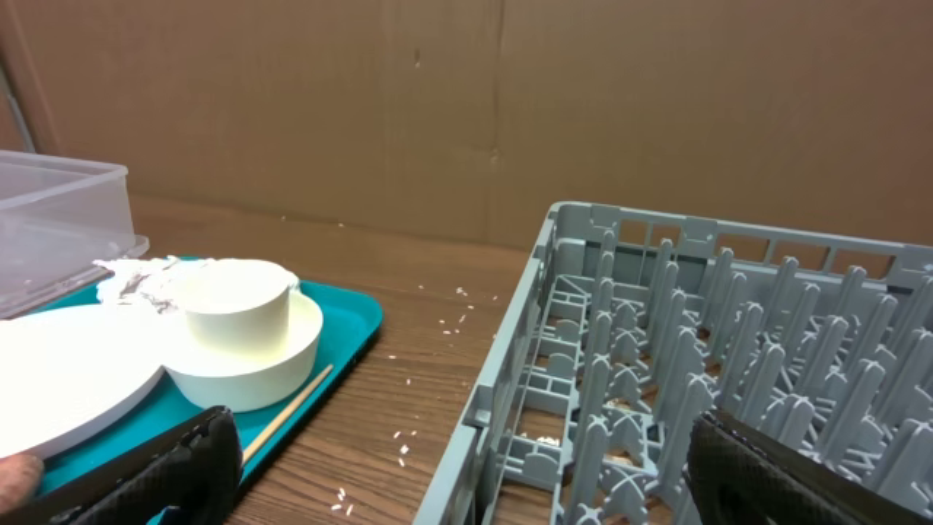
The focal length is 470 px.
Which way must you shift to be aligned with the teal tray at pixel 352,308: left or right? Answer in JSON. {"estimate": "left"}
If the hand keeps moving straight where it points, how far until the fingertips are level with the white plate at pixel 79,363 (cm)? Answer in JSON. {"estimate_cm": 23.5}
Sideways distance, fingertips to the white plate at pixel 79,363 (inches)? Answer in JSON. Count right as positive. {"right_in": -12.2}
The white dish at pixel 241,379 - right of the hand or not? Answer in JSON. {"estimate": false}
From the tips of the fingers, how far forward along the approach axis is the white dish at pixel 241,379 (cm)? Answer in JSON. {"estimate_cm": 18.2}
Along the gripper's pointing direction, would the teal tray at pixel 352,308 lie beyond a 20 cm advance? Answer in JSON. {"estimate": true}
